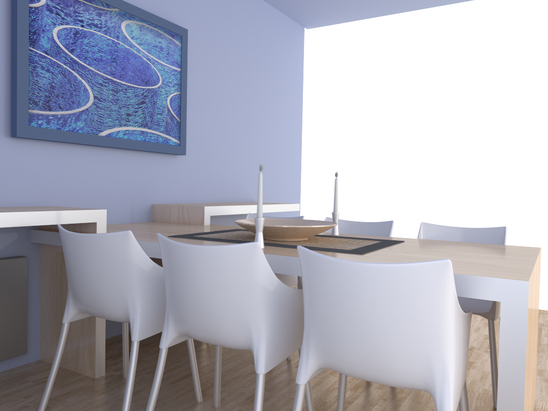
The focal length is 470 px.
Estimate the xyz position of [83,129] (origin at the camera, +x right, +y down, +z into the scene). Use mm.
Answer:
(-1083, -434, 2702)

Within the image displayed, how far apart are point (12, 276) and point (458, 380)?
6.91 ft

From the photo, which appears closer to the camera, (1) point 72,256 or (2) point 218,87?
(1) point 72,256

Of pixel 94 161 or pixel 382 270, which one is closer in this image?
pixel 382 270

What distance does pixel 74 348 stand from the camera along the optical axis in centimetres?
244

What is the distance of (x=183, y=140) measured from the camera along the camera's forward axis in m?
3.41

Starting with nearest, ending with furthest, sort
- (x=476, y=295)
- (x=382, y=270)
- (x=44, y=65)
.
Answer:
(x=382, y=270) → (x=476, y=295) → (x=44, y=65)

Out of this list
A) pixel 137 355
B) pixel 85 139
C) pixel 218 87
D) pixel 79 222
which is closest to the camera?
pixel 137 355

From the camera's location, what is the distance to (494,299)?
1360mm

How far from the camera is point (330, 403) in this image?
214cm

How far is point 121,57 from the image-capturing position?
2915mm

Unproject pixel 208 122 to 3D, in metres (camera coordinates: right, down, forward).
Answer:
(-0.52, -0.66, 3.76)

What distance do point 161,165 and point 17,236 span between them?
1.12 metres

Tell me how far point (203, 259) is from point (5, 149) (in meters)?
1.49

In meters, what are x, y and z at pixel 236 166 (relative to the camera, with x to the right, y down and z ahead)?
(-0.32, -0.34, 4.11)

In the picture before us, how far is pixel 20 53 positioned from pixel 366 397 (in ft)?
7.79

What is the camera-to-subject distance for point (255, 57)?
4.29 m

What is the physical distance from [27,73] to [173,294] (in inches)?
59.7

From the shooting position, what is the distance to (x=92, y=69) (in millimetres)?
2737

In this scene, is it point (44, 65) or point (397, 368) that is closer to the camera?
point (397, 368)

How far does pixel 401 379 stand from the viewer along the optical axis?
1.29 m

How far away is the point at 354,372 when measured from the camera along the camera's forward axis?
1359mm

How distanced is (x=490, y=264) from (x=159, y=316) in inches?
49.6
